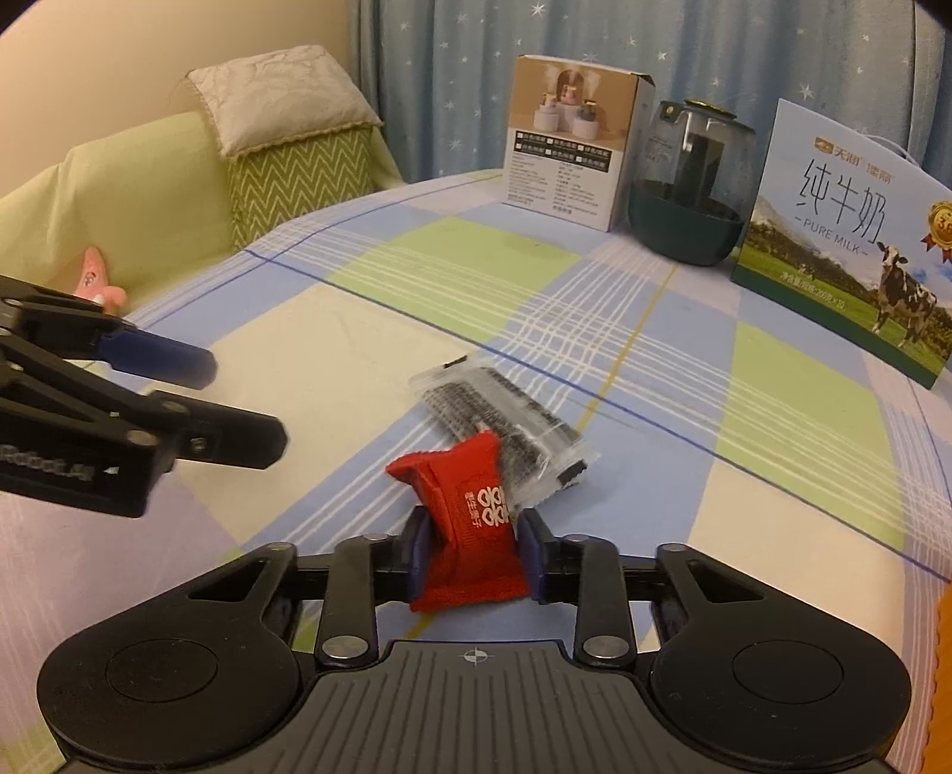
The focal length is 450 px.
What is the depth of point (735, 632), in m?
0.055
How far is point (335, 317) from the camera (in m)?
0.278
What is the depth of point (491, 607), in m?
0.136
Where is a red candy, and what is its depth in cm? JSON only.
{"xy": [474, 565], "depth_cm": 13.0}
